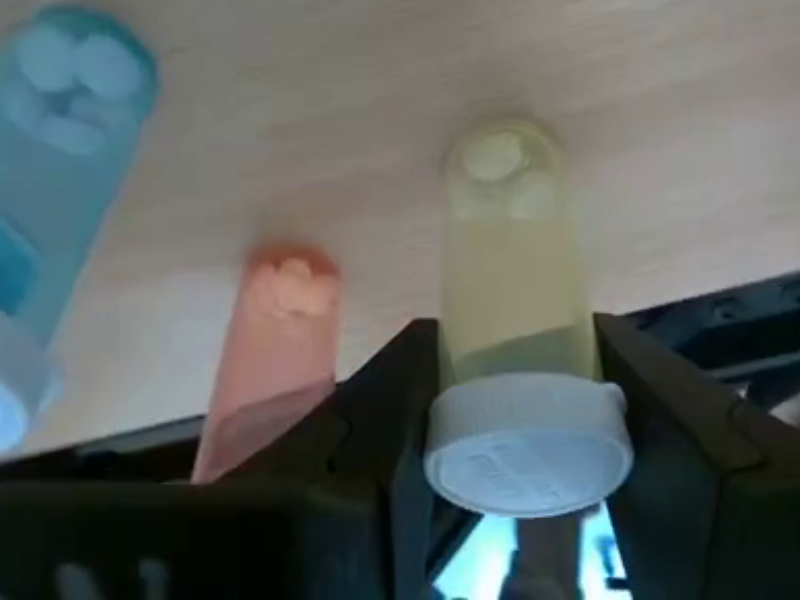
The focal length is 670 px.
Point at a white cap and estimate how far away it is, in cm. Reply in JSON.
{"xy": [528, 446], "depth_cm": 7.9}
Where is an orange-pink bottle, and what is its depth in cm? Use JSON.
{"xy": [281, 339], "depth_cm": 13.9}
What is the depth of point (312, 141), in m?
0.122
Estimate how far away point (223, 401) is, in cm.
13.1
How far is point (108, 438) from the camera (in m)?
0.217
